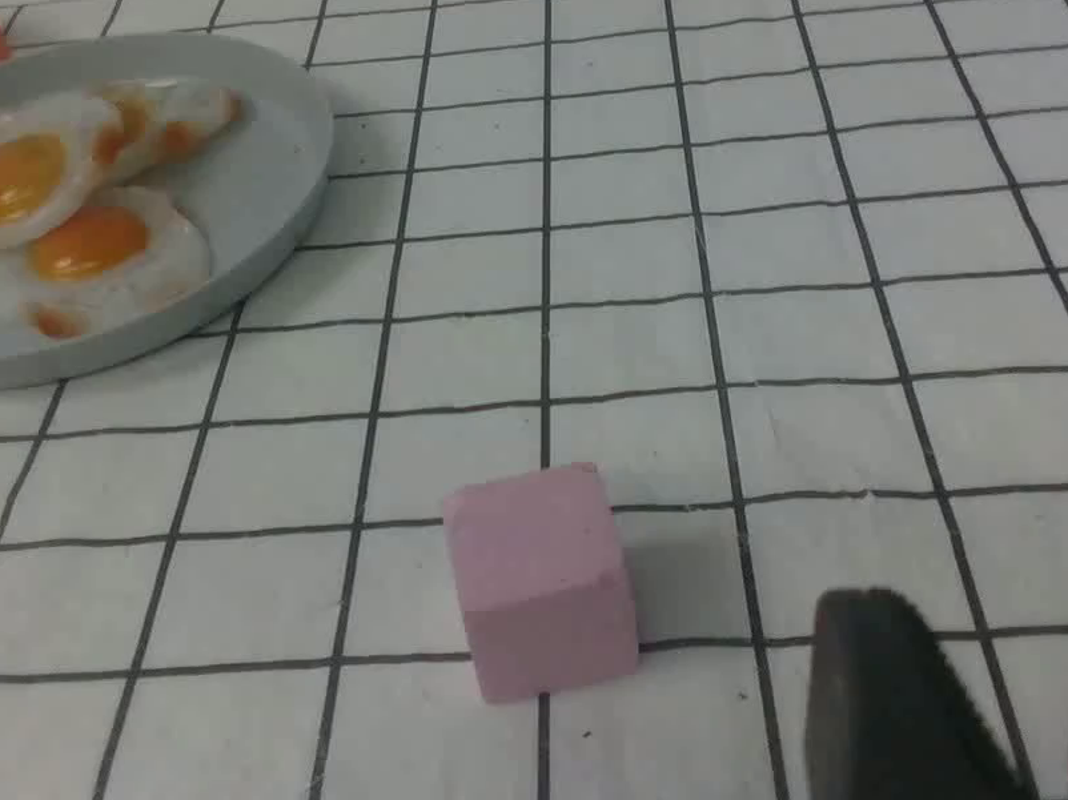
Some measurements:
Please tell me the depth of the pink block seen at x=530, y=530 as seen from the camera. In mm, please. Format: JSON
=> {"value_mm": 251}
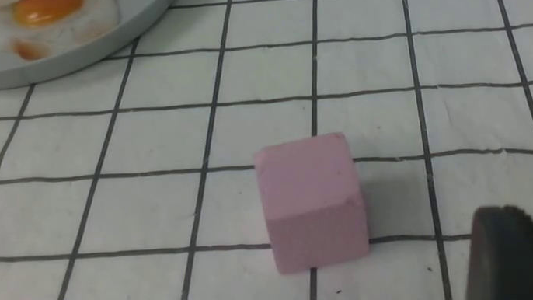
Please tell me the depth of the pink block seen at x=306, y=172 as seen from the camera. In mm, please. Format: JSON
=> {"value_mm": 251}
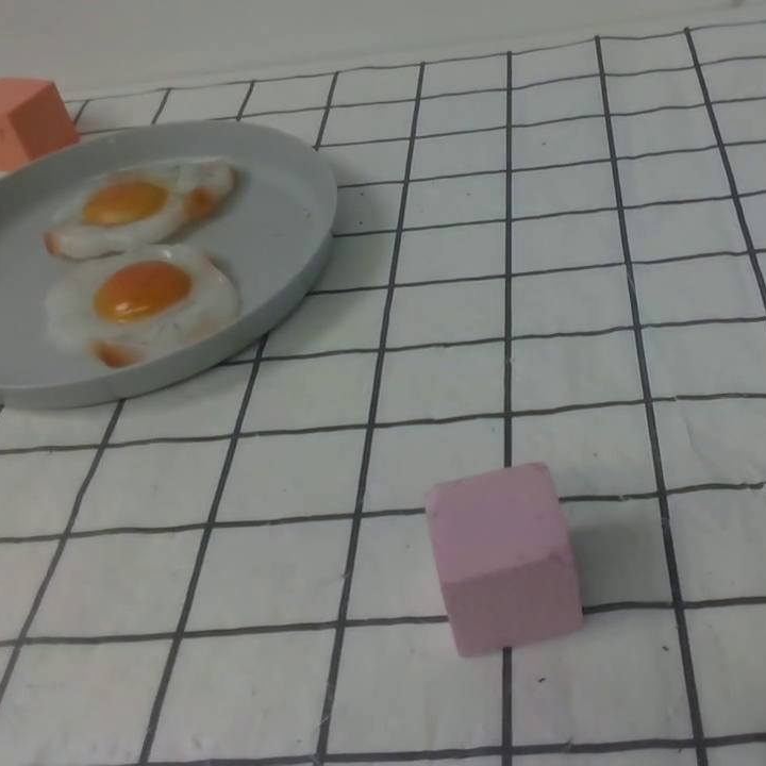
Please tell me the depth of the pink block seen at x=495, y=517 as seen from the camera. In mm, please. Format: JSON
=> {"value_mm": 251}
